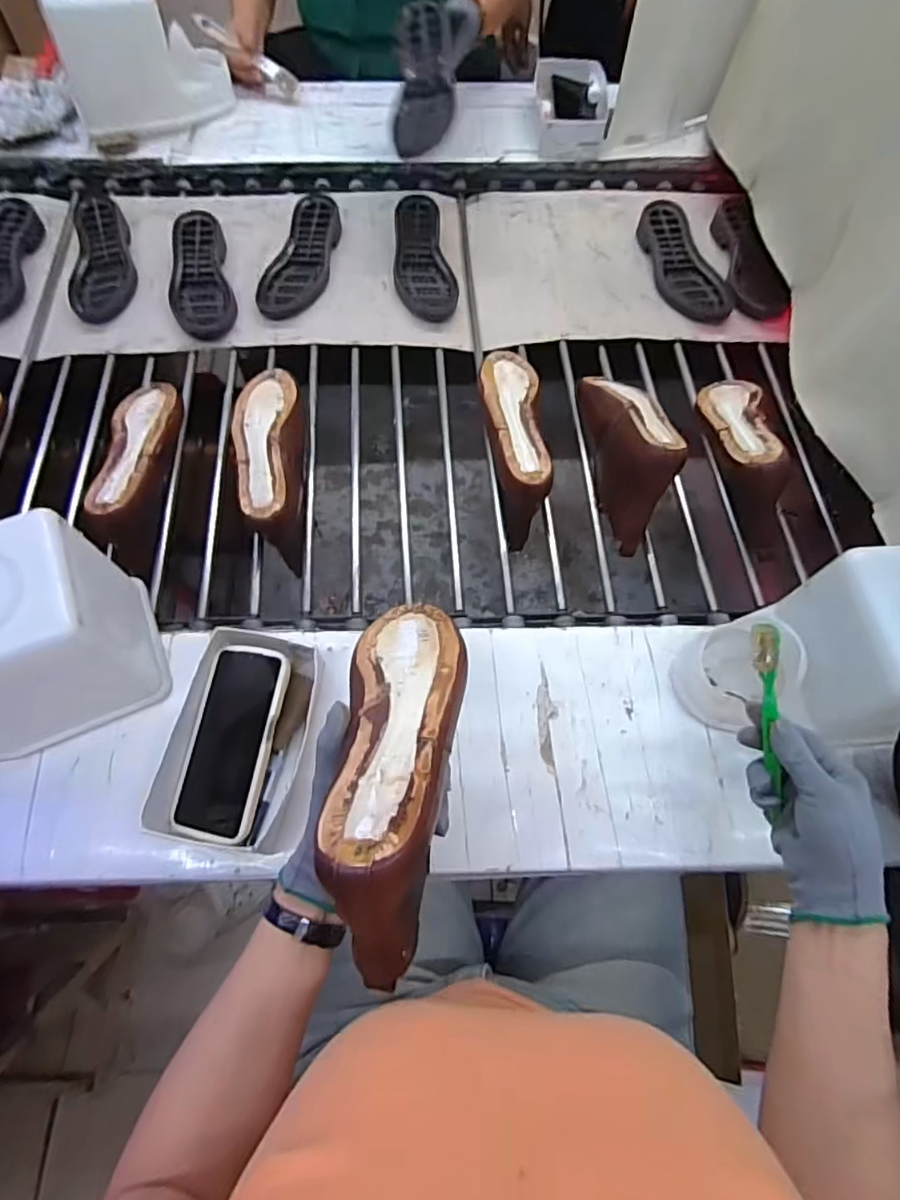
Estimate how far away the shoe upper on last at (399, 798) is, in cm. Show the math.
Opposite edges: (438, 608), (365, 986)
Real size across the view ≈ 25.5 cm
Size in pixels = √((438 − 365)² + (986 − 608)²) = 385 px
Focal length ≈ 580 px
Distance = focal length × real size ÷ size in pixels = 580 × 25.5 ÷ 385 = 38.4 cm
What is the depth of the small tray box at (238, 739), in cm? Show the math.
Opposite edges: (278, 637), (200, 842)
Real size across the view ≈ 20.2 cm
Size in pixels = √((278 − 200)² + (842 − 637)²) = 219 px
Distance = focal length × real size ÷ size in pixels = 580 × 20.2 ÷ 219 = 53.5 cm
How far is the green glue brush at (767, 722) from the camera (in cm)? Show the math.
Opposite edges: (771, 624), (778, 804)
Real size across the view ≈ 13.8 cm
Size in pixels = √((778 − 771)² + (804 − 624)²) = 180 px
Distance = focal length × real size ÷ size in pixels = 580 × 13.8 ÷ 180 = 44.5 cm
